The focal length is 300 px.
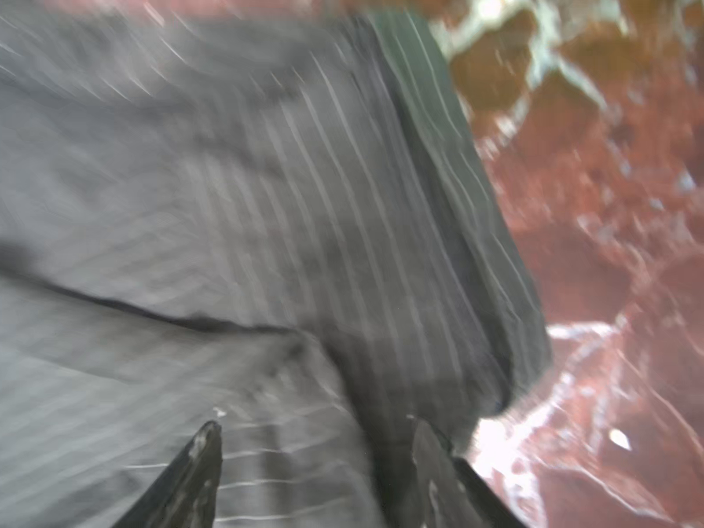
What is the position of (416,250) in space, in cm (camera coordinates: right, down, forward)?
(3.0, -0.6, 14.8)

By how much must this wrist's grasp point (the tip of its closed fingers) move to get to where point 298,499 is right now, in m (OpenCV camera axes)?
(-0.013, 0.058, 0.050)

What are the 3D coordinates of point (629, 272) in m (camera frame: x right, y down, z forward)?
(0.123, 0.003, 0.150)

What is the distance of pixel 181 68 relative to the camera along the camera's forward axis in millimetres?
158

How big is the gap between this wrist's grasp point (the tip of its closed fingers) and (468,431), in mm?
92

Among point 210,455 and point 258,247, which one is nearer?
point 210,455

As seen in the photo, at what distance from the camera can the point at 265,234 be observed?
0.496 feet

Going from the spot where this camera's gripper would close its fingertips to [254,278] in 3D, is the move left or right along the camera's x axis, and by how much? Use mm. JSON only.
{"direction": "left", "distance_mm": 39}

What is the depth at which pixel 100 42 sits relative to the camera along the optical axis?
160 mm

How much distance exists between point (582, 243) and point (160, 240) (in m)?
0.213

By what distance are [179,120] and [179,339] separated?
0.375ft

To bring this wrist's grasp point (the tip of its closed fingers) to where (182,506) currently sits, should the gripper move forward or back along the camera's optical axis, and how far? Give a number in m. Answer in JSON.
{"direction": "back", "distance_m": 0.032}

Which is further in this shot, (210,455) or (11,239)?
(11,239)

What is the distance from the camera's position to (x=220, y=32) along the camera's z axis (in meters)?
0.158

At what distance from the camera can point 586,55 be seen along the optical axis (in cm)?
15.3

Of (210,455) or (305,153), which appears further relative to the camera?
(305,153)

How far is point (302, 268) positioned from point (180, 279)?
0.070 meters

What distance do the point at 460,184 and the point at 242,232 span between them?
11.0 centimetres

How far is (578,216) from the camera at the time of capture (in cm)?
15.2

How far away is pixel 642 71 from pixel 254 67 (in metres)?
0.183

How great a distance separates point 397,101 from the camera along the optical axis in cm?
14.7

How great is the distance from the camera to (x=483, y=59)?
0.155 meters

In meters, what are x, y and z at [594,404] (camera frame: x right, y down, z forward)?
(0.109, 0.060, 0.150)

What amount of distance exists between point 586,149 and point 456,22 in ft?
0.276

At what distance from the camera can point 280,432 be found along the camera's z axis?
147 millimetres
